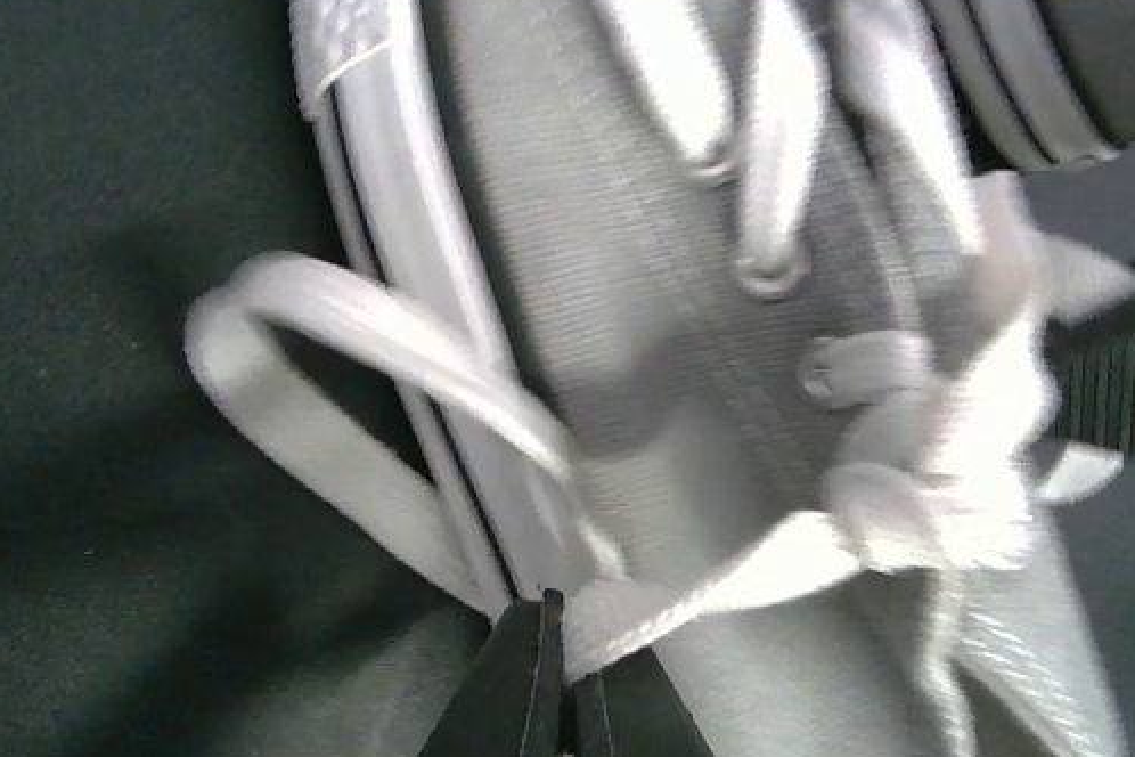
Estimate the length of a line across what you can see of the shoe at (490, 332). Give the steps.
True span ≈ 9.7 cm
Edge pixels: (190, 332), (1040, 332)
Apparent span = 1040 - 190 = 850 px
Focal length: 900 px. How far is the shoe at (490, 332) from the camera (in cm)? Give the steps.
Depth = focal length * true span / apparent span = 900 * 9.7 / 850 = 10.3 cm
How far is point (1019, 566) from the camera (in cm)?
10.3
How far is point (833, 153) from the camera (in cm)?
10.8
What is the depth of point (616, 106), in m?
0.109
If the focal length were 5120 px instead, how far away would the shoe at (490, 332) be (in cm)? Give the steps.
Depth = focal length * true span / apparent span = 5120 * 9.7 / 850 = 58.4 cm
